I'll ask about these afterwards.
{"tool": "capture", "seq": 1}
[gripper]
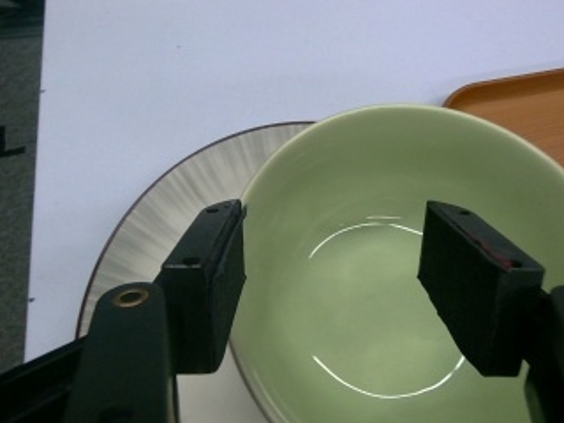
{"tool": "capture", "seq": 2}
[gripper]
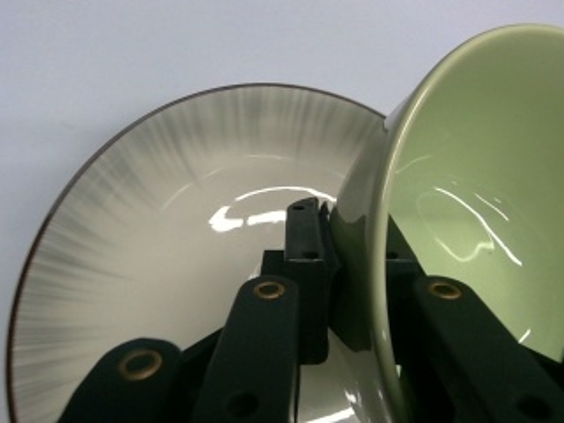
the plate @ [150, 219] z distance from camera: 6 in.
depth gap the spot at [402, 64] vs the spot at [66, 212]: 4 in.
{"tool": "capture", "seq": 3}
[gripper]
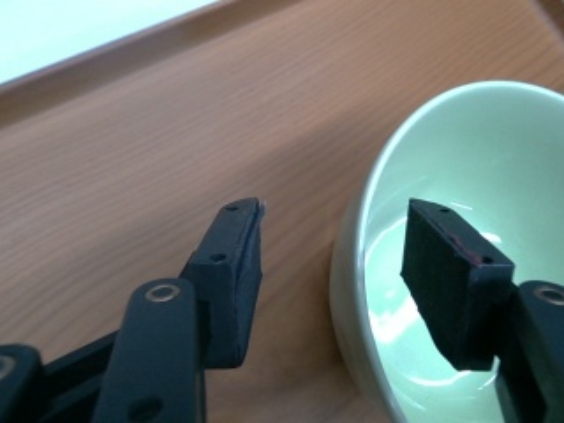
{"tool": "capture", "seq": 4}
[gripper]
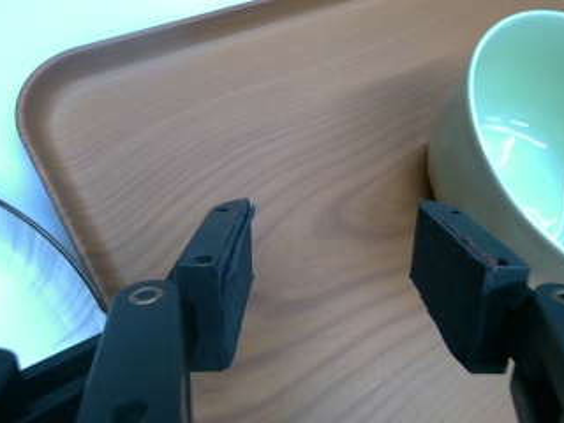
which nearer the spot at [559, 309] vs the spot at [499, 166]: The spot at [559, 309].
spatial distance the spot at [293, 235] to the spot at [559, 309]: 5 in.
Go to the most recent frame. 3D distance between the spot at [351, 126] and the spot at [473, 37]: 5 in.
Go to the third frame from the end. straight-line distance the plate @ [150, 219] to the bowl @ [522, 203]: 6 in.
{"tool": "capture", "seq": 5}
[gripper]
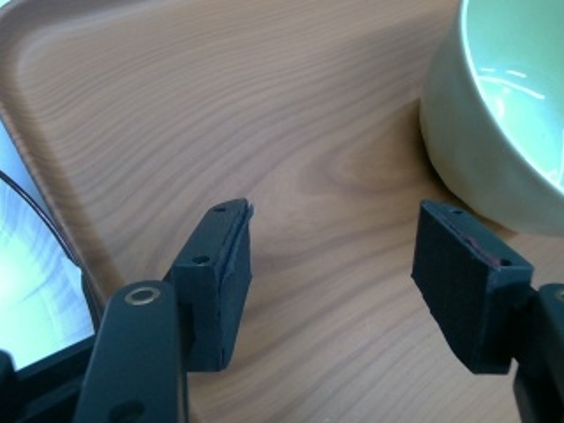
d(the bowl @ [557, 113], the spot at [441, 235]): 6 in.
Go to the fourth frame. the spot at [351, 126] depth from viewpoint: 8 in.
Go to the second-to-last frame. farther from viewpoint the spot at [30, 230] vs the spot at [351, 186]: The spot at [351, 186].
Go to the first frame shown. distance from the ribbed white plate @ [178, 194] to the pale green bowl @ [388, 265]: 4 in.
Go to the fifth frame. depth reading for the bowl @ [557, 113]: 8 in.
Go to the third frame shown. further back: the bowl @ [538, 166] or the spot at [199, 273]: The bowl @ [538, 166].
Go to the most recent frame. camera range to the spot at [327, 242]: 6 in.
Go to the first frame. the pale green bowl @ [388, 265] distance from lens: 7 in.
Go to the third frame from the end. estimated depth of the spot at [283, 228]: 6 in.
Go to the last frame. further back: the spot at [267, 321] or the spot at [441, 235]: The spot at [267, 321].
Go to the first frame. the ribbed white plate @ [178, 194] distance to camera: 7 in.
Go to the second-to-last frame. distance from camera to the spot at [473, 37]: 9 in.
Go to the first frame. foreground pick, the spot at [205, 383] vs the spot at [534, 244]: The spot at [534, 244].
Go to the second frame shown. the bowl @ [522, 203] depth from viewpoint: 6 in.
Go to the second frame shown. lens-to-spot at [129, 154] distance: 5 in.
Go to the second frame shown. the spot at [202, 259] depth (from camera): 6 in.
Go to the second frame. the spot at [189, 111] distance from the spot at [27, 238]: 3 in.
